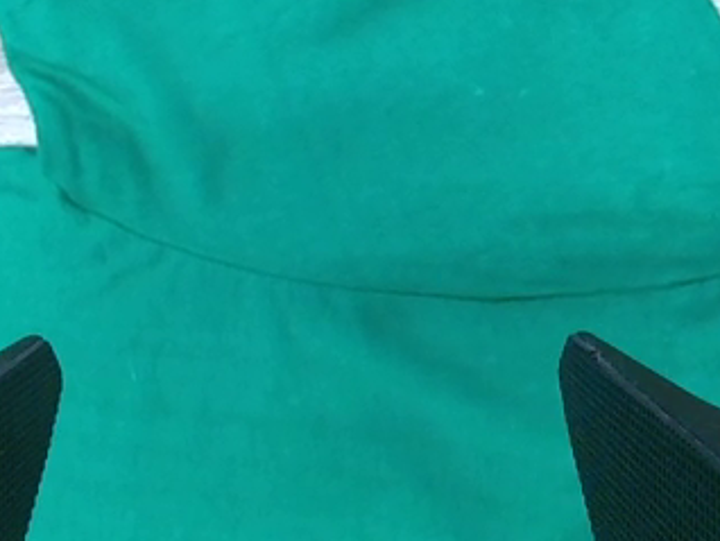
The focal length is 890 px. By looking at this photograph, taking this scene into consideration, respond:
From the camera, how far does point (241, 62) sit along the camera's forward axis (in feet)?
0.779

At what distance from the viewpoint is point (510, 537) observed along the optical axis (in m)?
0.241

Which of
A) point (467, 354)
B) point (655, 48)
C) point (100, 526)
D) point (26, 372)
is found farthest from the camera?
point (100, 526)

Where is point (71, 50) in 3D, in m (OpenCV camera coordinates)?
(-0.081, -0.062, 0.246)

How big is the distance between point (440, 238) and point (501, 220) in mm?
17

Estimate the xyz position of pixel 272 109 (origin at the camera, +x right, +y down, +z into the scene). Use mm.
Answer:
(-24, -43, 238)

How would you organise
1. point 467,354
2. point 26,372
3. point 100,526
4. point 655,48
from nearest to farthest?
point 26,372, point 655,48, point 467,354, point 100,526

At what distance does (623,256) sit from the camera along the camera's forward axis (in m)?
0.226

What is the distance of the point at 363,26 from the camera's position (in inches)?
9.04

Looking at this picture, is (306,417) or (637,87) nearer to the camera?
(637,87)

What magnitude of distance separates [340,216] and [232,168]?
0.108 feet

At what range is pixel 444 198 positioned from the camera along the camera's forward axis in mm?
233

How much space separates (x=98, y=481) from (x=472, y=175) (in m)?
0.141

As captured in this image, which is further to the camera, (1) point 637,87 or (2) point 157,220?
(2) point 157,220

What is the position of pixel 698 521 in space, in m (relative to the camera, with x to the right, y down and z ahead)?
(0.035, 0.026, 0.094)

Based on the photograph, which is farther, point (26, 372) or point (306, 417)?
point (306, 417)

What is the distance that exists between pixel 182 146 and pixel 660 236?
0.421 feet

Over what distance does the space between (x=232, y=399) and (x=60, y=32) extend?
11.4 centimetres

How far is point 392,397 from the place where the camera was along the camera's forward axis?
0.798 feet

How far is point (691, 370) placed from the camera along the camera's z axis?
22.7 centimetres

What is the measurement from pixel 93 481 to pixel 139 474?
0.049 feet

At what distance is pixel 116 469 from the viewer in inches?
10.28

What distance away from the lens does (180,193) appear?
0.246 m
